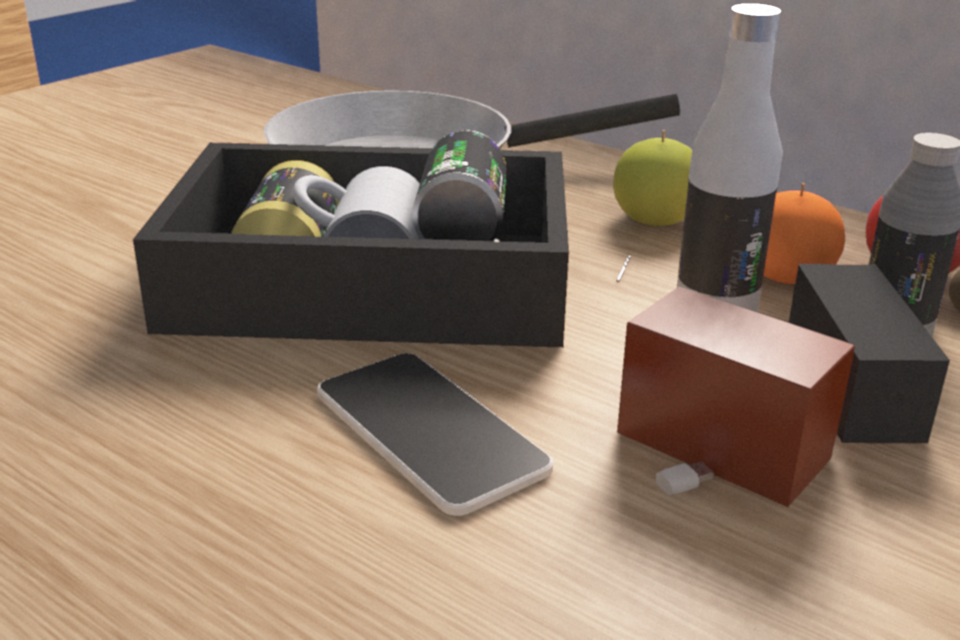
the block at [883, 352] depth estimate (cm): 63.9
the USB stick at [683, 477] depth estimate (cm): 61.1
the box at [733, 392] depth estimate (cm): 59.7
the phone at [435, 433] depth estimate (cm): 64.9
the point at [512, 229] depth estimate (cm): 91.9
the point at [349, 226] depth estimate (cm): 87.9
d(the box at [733, 392], the phone at [435, 433]) (cm): 17.9
direct distance the point at [712, 473]–the block at [883, 352] (cm): 12.9
